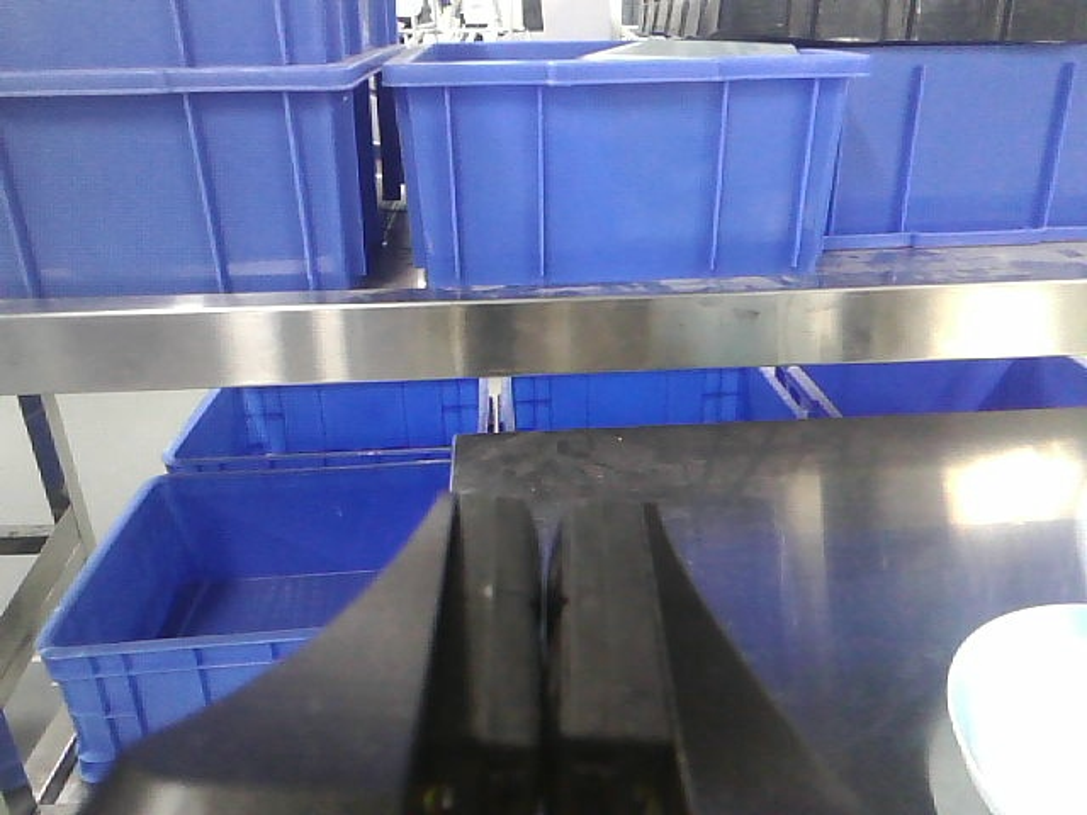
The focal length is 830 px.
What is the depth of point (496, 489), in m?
0.554
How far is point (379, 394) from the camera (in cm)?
149.6
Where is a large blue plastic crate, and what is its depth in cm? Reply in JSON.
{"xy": [175, 179], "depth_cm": 59.9}
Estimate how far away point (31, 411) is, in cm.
142.8
